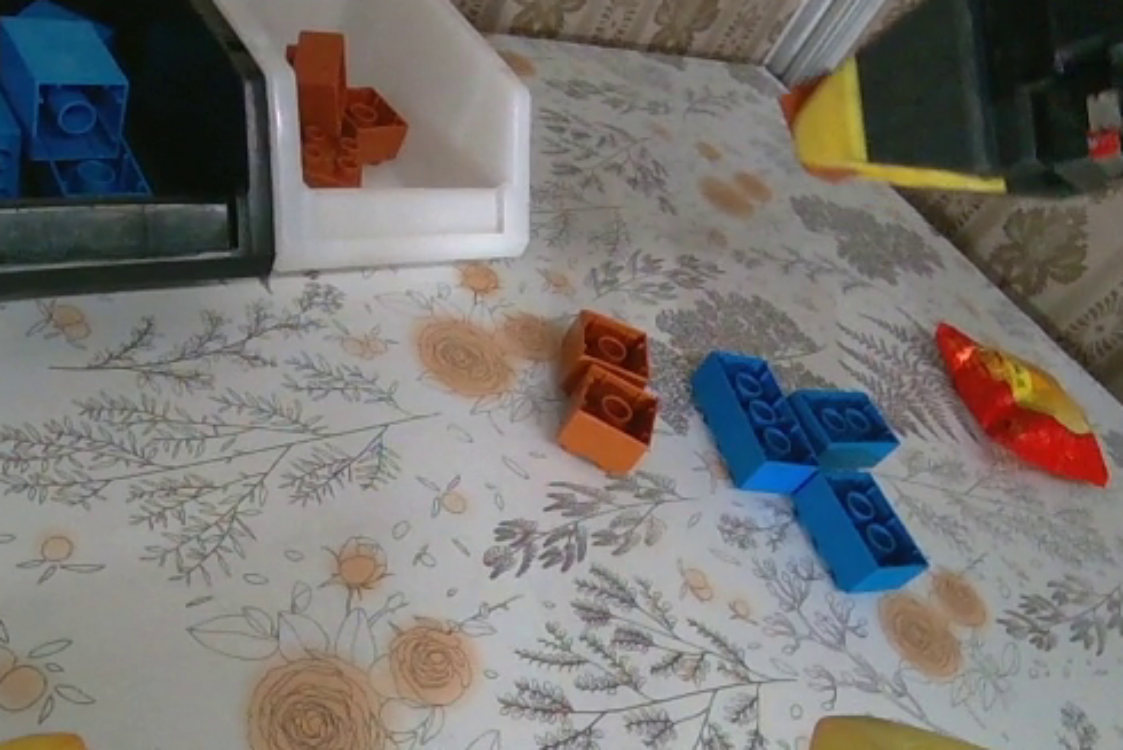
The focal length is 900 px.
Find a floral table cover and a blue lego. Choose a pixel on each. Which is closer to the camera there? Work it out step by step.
Floral table cover: pixel (448, 707), depth: about 26.7 cm
Blue lego: pixel (865, 544), depth: about 35.1 cm
Compare the depths: 26.7 < 35.1
Closer to the camera: floral table cover
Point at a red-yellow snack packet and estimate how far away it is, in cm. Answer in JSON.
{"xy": [1016, 402], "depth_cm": 48.1}
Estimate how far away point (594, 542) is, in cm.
33.2
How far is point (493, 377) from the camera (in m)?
0.371
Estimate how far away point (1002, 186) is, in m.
0.299
